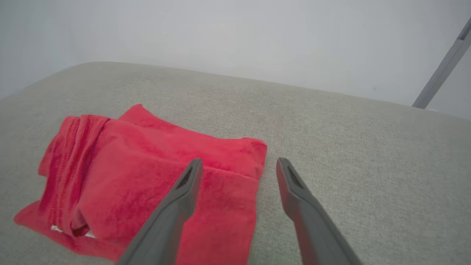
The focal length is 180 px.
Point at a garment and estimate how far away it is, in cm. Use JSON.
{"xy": [115, 162], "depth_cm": 13.6}
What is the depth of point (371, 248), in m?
0.15
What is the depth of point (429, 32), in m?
0.37
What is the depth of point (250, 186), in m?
0.16
